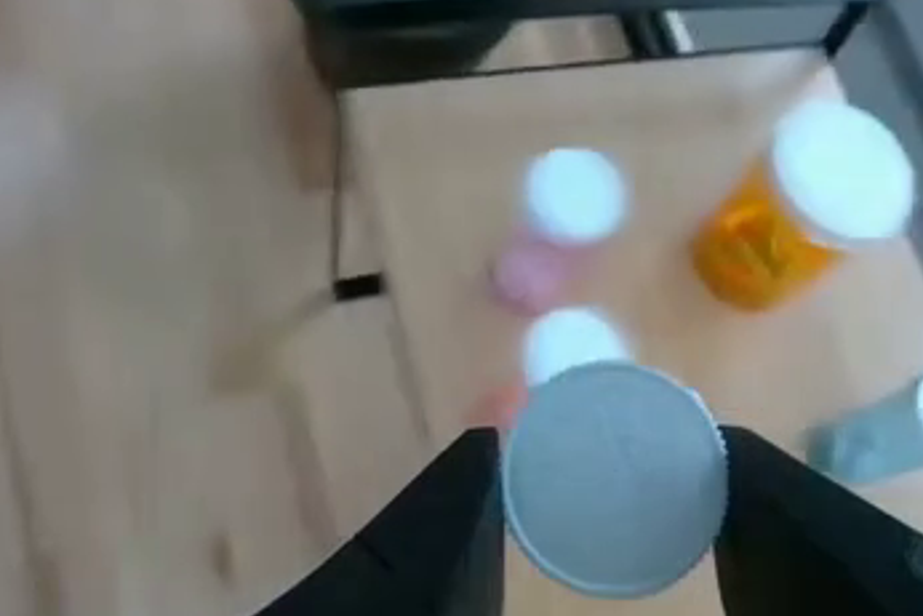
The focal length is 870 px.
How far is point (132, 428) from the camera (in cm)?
37.5
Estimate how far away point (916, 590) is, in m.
0.066
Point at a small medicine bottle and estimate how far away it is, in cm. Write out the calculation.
Position in the image: (612, 476)
Opposite edges: (614, 361), (614, 598)
Apparent span = 598 - 361 = 237 px
Physical span: about 2.6 cm
Depth = focal length * physical span / apparent span = 870 * 2.6 / 237 = 9.5 cm
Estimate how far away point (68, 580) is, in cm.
34.9
